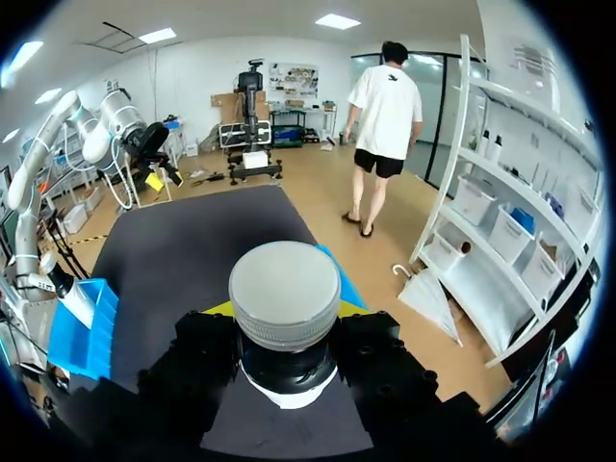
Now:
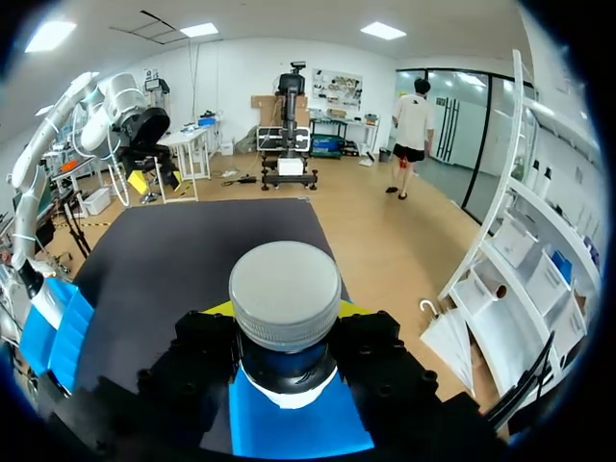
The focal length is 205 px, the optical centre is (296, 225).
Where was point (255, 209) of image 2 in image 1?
[238, 197]
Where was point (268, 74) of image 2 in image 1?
[225, 73]
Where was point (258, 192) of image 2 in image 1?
[228, 186]
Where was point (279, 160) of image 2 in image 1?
[244, 154]
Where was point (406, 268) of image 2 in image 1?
[375, 238]
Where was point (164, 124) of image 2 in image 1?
[164, 135]
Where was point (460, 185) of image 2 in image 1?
[421, 158]
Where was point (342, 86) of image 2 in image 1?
[298, 76]
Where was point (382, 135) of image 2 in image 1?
[341, 119]
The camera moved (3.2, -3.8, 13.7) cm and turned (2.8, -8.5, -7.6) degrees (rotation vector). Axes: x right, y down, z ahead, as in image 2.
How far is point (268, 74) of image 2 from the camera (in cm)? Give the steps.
Same point in image 1: (225, 73)
Lens distortion: too large to triangulate
Depth ≈ 311.2 cm
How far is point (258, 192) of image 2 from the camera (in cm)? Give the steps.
Same point in image 1: (228, 186)
Lens distortion: small
With the camera's turn undone = (228, 186) rotated by (-2.8, 8.5, 7.6) degrees = (266, 191)
Disparity in x = 266 - 258 = 8 px, too small to triangulate
Depth ≈ 237.4 cm
